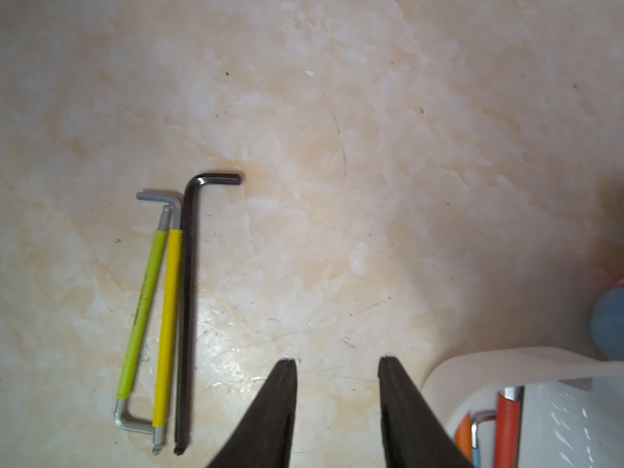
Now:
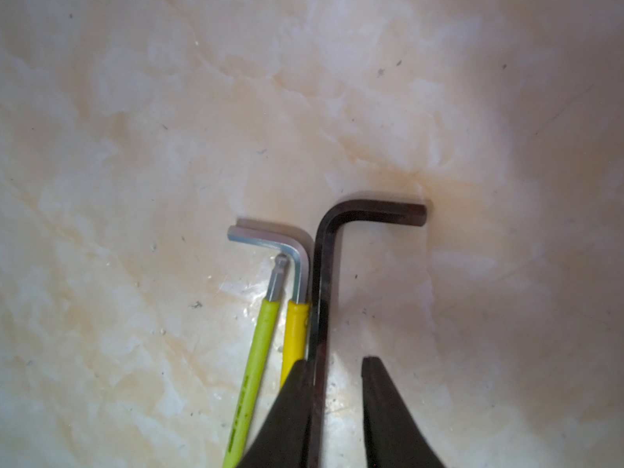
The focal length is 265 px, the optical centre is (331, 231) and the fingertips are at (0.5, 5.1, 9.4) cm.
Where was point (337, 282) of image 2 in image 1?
[199, 219]
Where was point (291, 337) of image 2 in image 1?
[173, 250]
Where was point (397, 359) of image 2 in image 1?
[234, 259]
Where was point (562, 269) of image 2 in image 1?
[309, 202]
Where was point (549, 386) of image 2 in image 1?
[311, 263]
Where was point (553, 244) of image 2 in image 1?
[303, 191]
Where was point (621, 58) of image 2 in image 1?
[320, 110]
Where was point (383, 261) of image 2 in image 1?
[223, 205]
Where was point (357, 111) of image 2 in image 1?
[206, 133]
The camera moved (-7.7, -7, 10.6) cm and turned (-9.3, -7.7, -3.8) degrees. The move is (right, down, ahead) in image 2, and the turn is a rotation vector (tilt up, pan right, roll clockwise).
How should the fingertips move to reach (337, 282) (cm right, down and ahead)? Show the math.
In image 1: (199, 219)
Lens distortion: small
Corrected for the turn = (199, 219) rotated by (9.3, 7.7, 3.8) degrees = (241, 170)
Shift in y = 170 - 282 = -112 px
Pixels from centre = 170 - 231 = -61 px
Depth = (focal length · move down - pixels from centre · move ahead) / shift = (265 · (-7) - (-61) · 10.6) / (-112) = (-1855 - (-646.6)) / (-112) = -1208.4 / (-112) = 10.8 cm
Right of the camera ≈ 0.2 cm
Down from the camera ≈ 1.9 cm
From the fingertips = (right, down, depth) - fingertips = (0.2, 1.9, 10.8) - (0.5, 5.1, 9.4) = (-0.3, -3.2, 1.4) cm
Between the fingers? no
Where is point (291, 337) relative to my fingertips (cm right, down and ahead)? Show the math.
In image 1: (173, 250)
Lens distortion: small
Corrected for the turn = (173, 250) rotated by (9.3, 7.7, 3.8) degrees = (218, 198)
Shift in y = 198 - 337 = -139 px
Pixels from centre = 198 - 231 = -33 px
Depth = (focal length · move down - pixels from centre · move ahead) / shift = (265 · (-7) - (-33) · 10.6) / (-139) = (-1855 - (-349.8)) / (-139) = -1505.2 / (-139) = 10.8 cm
Right of the camera ≈ -1.7 cm
Down from the camera ≈ 4.1 cm
From the fingertips = (right, down, depth) - fingertips = (-1.7, 4.1, 10.8) - (0.5, 5.1, 9.4) = (-2.2, -1.0, 1.4) cm
Between the fingers? no
